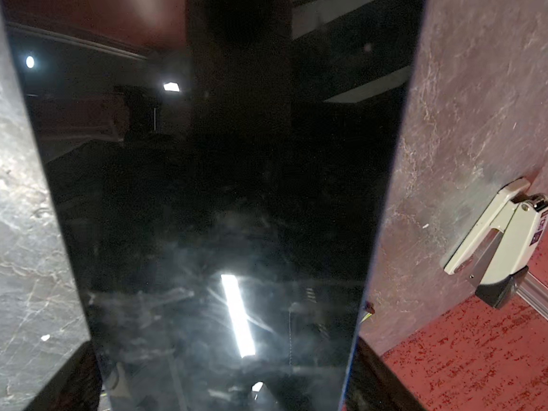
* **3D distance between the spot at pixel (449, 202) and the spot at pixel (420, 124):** 137 millimeters.
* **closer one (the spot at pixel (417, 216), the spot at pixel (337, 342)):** The spot at pixel (337, 342).
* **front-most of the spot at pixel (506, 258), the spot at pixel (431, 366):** The spot at pixel (506, 258).
